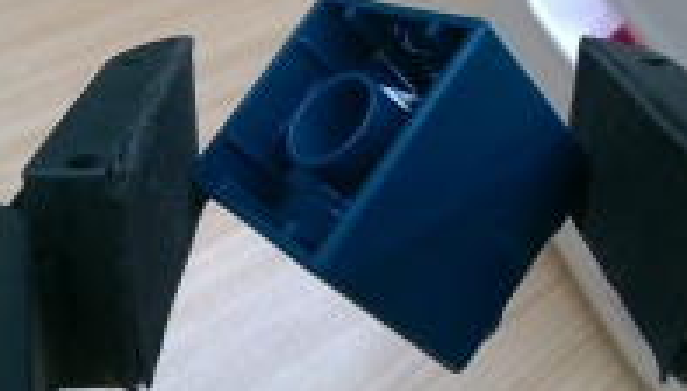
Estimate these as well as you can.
**Question:** What depth would a depth sensor at the camera report for the spot at (x=193, y=33)?
a) 71 mm
b) 336 mm
c) 33 mm
d) 155 mm
**Answer:** b)

**Question:** What depth would a depth sensor at the camera report for the spot at (x=476, y=89)?
a) 43 mm
b) 84 mm
**Answer:** b)

**Question:** What depth would a depth sensor at the camera report for the spot at (x=573, y=8)?
a) 2644 mm
b) 285 mm
c) 1258 mm
d) 598 mm
**Answer:** b)

**Question:** What depth would a depth sensor at the camera report for the spot at (x=573, y=378)?
a) 507 mm
b) 250 mm
**Answer:** b)

**Question:** What depth would a depth sensor at the camera report for the spot at (x=489, y=151)?
a) 194 mm
b) 88 mm
**Answer:** b)

**Question:** What depth would a depth sensor at the camera report for the spot at (x=503, y=382)?
a) 117 mm
b) 248 mm
c) 55 mm
d) 26 mm
**Answer:** b)

**Question:** Depth estimate for the spot at (x=134, y=260), please.
a) 161 mm
b) 79 mm
**Answer:** b)

**Question:** Estimate the real-world distance between the spot at (x=489, y=151) and the spot at (x=573, y=8).
a) 428 mm
b) 219 mm
**Answer:** b)

